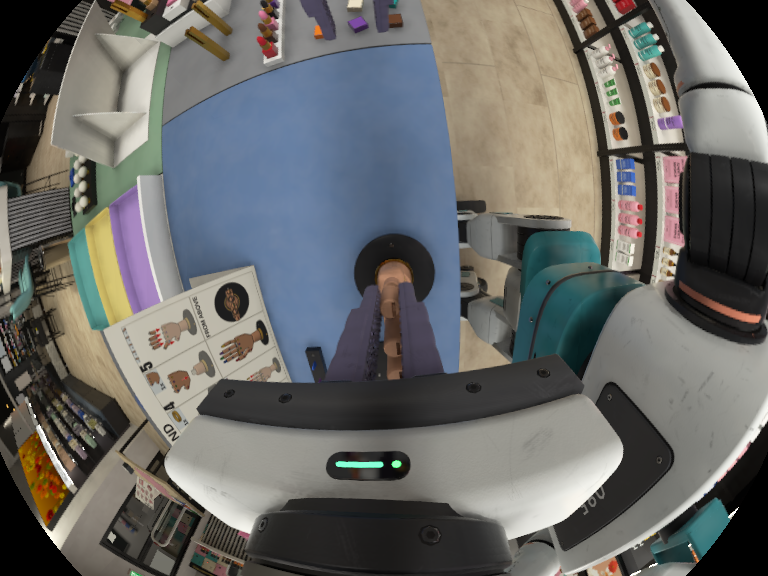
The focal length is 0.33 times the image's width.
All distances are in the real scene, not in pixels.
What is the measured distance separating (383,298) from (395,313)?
0.049 feet

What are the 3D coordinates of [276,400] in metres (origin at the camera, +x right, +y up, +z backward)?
(-0.035, -0.036, -0.070)

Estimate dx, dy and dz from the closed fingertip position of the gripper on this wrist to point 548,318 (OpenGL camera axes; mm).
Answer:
(192, -29, -47)

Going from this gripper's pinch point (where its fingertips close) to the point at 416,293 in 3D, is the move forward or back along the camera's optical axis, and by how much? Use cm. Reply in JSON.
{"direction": "forward", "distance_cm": 21.2}

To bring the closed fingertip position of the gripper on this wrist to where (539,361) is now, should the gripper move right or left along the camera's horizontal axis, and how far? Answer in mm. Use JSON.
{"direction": "right", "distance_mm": 47}

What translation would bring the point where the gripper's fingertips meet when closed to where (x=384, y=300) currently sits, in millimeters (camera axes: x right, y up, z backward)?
(-5, -2, 22)

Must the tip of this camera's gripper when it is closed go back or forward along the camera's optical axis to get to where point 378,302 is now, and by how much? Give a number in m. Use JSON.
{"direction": "back", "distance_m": 0.019}

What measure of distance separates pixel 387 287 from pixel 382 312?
30mm

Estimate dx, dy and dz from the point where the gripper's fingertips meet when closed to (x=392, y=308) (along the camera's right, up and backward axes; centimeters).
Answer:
(0.1, -0.8, 1.2)

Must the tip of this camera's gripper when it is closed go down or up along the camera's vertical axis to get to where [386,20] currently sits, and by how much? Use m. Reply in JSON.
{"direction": "up", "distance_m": 0.250}

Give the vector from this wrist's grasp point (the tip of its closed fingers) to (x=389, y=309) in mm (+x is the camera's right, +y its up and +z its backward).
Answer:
(-1, -8, 22)

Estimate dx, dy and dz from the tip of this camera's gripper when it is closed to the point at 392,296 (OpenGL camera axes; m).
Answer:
(0.001, 0.001, 0.018)

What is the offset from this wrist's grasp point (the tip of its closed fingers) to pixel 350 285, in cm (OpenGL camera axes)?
(-6.4, 1.2, -23.0)

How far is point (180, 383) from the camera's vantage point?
0.30 m

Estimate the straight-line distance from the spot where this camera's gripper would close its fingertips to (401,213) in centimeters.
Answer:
22.8

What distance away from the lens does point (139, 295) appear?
1.522 ft

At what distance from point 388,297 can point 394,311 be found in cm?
1.5

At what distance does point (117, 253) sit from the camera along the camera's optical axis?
0.39 m

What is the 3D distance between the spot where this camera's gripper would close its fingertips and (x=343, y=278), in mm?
240

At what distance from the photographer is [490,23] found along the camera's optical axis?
0.78m
